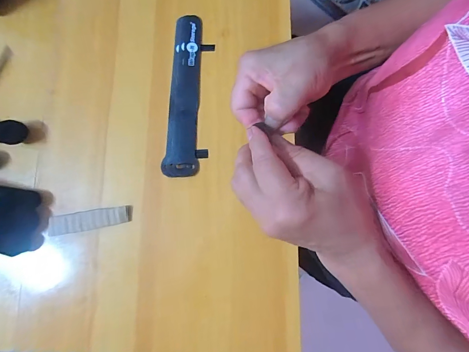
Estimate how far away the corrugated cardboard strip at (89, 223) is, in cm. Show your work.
Edges: (46, 227), (132, 214)
True span ≈ 9.6 cm
Apparent span = sqrt((132 - 46)^2 + (227 - 214)^2) = 87 px
Focal length ≈ 290 px
Depth = focal length * true span / apparent span = 290 * 9.6 / 87 = 32.0 cm
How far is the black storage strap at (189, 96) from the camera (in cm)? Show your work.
Edges: (198, 16), (182, 177)
True span ≈ 19.3 cm
Apparent span = sqrt((198 - 182)^2 + (177 - 16)^2) = 162 px
Depth = focal length * true span / apparent span = 290 * 19.3 / 162 = 34.5 cm
